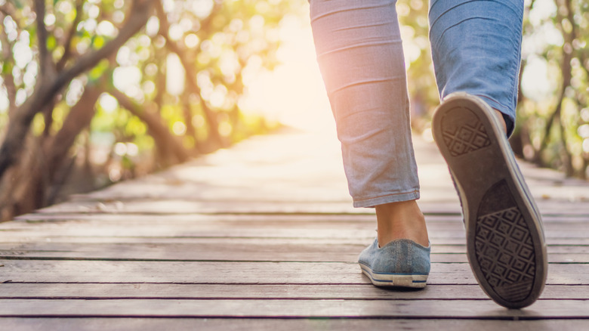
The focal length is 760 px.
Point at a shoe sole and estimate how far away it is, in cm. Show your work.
Pixel: (492, 202)
Endpoints: (456, 93), (525, 306)
Span in the image = sqrt((525 - 456)^2 + (306 - 93)^2) = 224 px
Actual span ≈ 23.7 cm
Distance from the camera = focal length * actual span / span in the image = 760 * 23.7 / 224 = 80.4 cm
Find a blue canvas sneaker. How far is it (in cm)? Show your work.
Pixel: (396, 264)
Endpoints: (358, 261), (429, 265)
Span in the image = sqrt((429 - 358)^2 + (265 - 261)^2) = 71 px
Actual span ≈ 8.6 cm
Distance from the camera = focal length * actual span / span in the image = 760 * 8.6 / 71 = 92.1 cm
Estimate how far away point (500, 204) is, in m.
0.800
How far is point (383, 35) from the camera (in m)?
0.912
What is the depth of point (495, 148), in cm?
80.0
